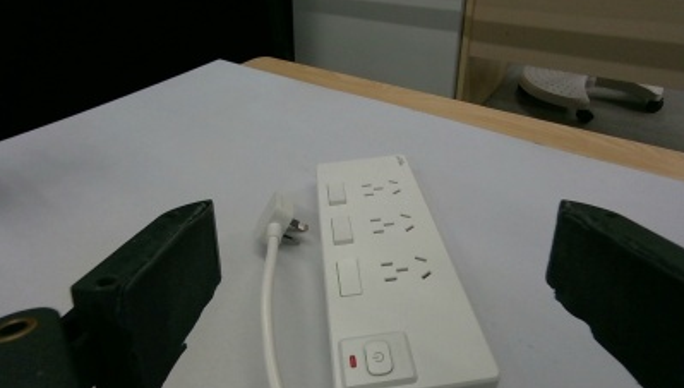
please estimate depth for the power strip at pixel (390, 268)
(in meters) 0.244 meters
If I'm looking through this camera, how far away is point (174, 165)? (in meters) 0.410 meters
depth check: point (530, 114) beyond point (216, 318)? yep
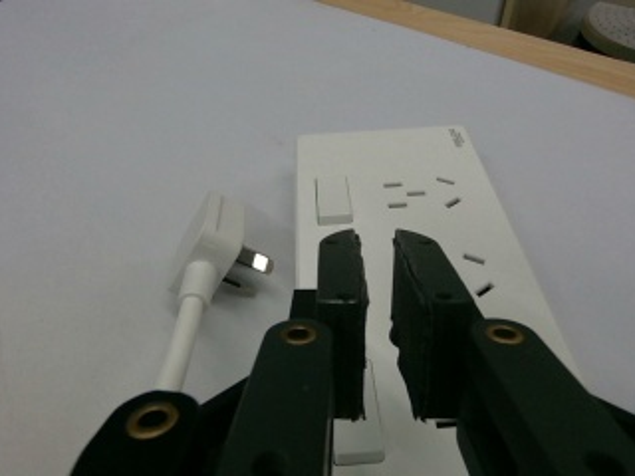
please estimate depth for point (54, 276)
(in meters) 0.194 meters
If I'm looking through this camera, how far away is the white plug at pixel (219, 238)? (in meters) 0.154 meters
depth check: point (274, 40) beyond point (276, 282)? yep
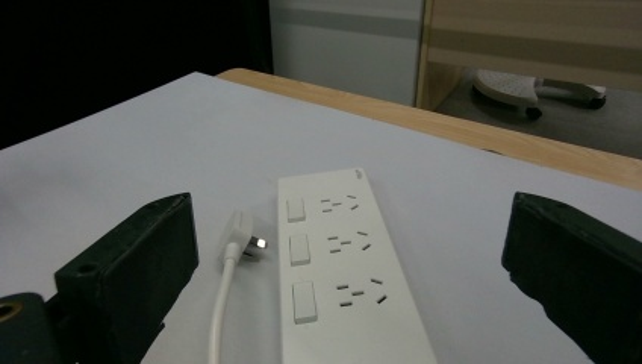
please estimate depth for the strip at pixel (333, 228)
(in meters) 0.259 meters
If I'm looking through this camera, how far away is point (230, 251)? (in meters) 0.241 meters
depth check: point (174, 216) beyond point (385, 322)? nope
